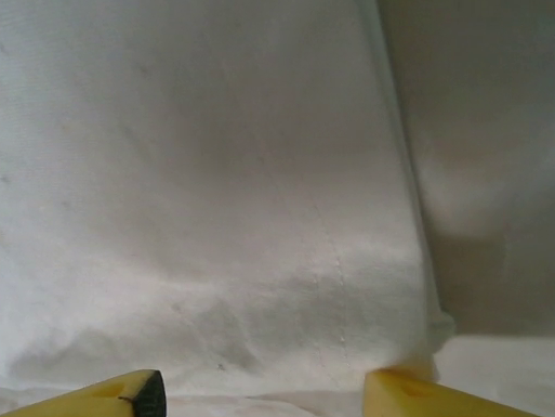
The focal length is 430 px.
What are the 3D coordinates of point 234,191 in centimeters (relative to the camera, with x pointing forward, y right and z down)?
(8.4, -0.9, -0.3)

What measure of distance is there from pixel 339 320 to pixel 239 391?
0.180 feet

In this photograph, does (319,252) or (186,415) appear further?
(186,415)

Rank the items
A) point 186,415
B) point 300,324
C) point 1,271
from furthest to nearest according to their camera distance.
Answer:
point 186,415, point 1,271, point 300,324

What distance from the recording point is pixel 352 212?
8.0 cm

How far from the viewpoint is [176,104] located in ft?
0.25

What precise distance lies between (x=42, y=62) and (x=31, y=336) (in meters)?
0.11

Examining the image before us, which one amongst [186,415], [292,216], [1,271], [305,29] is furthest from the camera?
[186,415]

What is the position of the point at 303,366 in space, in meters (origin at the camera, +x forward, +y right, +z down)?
(0.116, 0.007, 0.044)

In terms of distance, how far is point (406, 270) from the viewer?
3.39 inches

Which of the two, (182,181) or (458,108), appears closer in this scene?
(458,108)

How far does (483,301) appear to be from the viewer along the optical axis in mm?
87

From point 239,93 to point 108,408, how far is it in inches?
2.27

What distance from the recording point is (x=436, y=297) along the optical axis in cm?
8.9

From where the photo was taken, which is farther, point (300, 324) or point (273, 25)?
point (300, 324)

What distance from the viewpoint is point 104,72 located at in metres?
0.07

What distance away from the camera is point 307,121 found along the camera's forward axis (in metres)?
0.07

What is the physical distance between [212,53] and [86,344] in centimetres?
11.8

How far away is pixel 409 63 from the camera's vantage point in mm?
62

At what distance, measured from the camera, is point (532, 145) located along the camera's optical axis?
0.07 meters

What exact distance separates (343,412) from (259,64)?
10.8cm

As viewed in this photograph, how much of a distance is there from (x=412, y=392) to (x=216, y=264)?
49 millimetres

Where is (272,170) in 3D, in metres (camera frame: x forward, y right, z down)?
(0.079, -0.001, -0.007)
